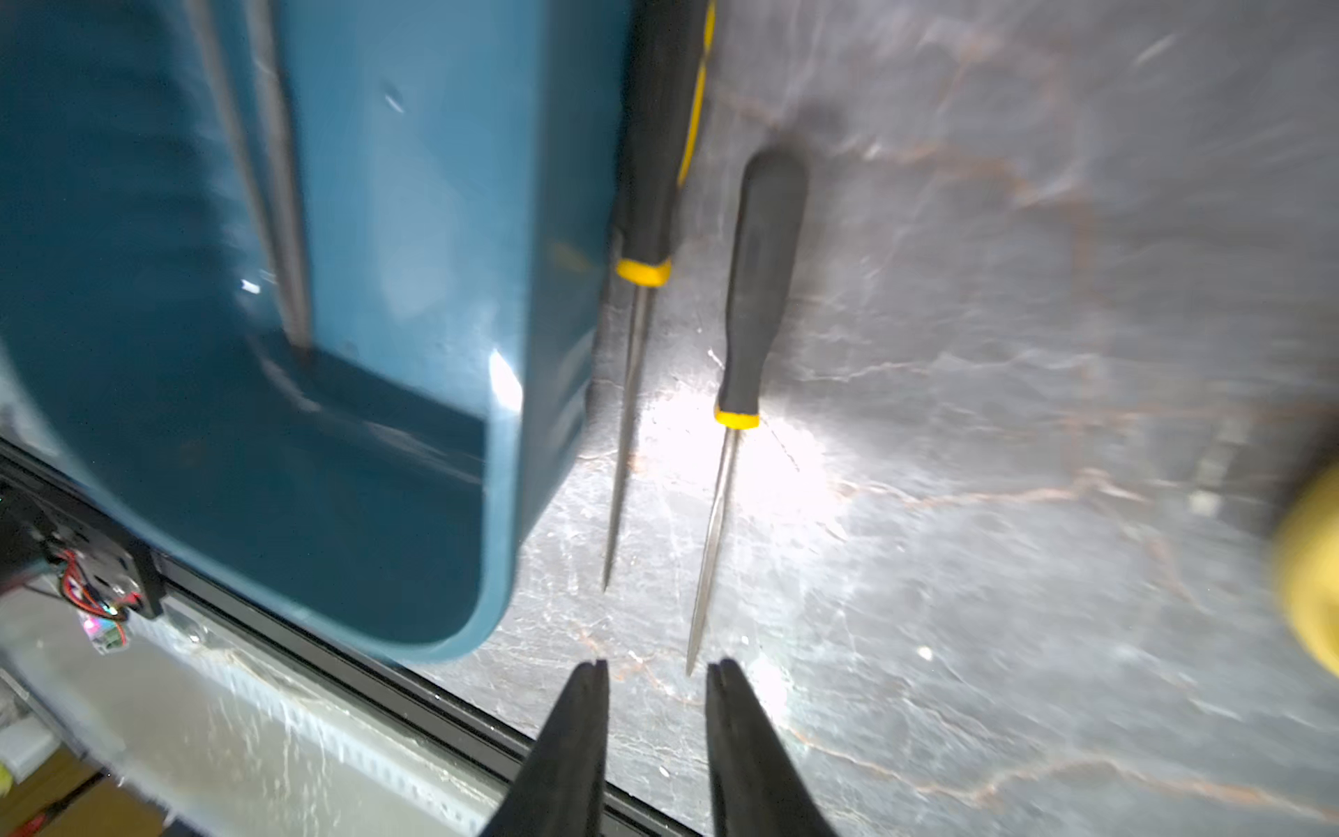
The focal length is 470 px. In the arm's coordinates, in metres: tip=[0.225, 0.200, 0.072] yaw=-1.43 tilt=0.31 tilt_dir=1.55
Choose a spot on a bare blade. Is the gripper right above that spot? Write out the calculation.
Bare blade: at (708, 568)
Where the gripper would land: (719, 502)
Gap right in the picture ≈ -0.003 m
Gap up in the picture ≈ -0.026 m
Picture right, in the arm's axes = (cos(yaw), sin(yaw)) = (cos(-1.43), sin(-1.43)) = (0.140, -0.990)
Picture up, in the arm's axes = (-sin(yaw), cos(yaw)) = (0.990, 0.140)
Move = gap right × picture right + gap up × picture up = -0.003 × (0.140, -0.990) + (-0.026) × (0.990, 0.140) = (-0.026, -0.001) m
Goal = tip + move = (0.225, 0.200) + (-0.026, -0.001) = (0.199, 0.199) m
Length of the move = √((-0.026)² + (-0.001)²) = 0.026 m
Lined up (within 0.02 m)? 0.026 ≥ 0.02, so no
